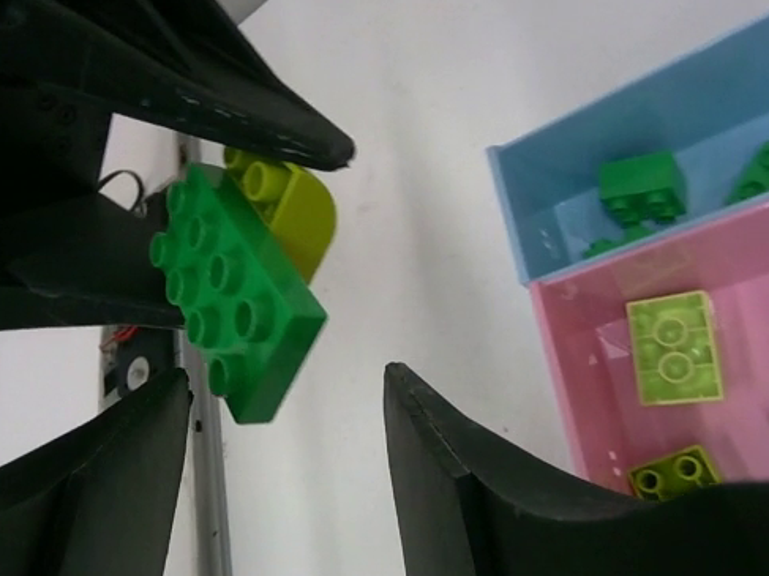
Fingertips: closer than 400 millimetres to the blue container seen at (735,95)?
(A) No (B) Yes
B
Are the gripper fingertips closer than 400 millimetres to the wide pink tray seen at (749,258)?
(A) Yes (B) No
A
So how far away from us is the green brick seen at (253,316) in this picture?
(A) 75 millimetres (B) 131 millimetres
B
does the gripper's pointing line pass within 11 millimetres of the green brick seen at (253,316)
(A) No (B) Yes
A
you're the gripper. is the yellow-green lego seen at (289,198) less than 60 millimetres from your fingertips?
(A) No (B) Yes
B
